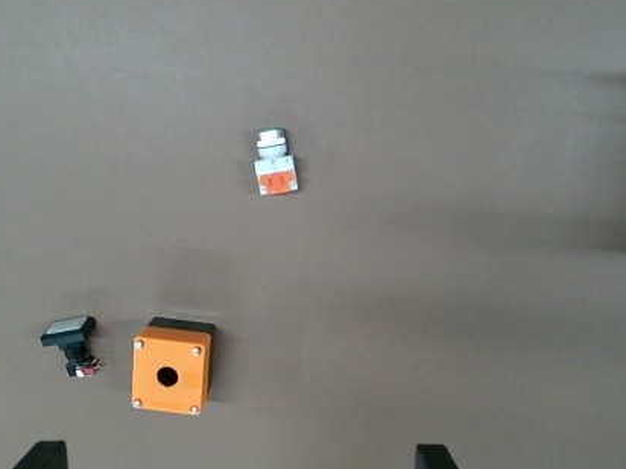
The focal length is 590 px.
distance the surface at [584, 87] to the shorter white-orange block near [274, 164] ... 12.0 inches
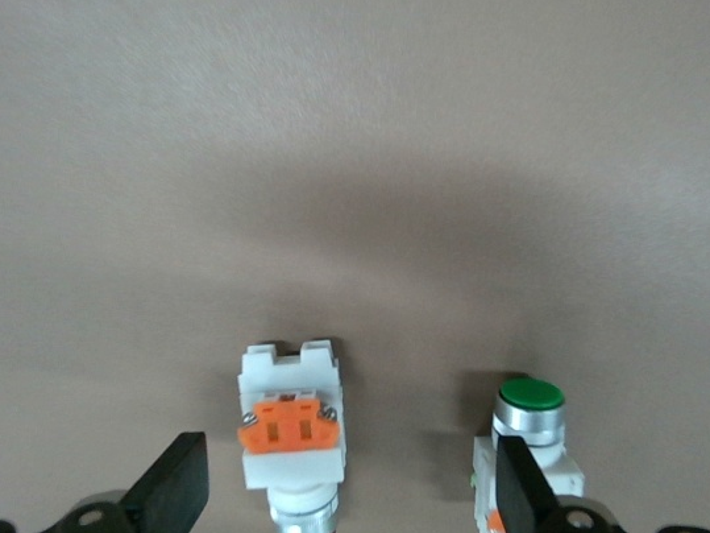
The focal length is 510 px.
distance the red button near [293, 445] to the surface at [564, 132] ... 6.2 inches
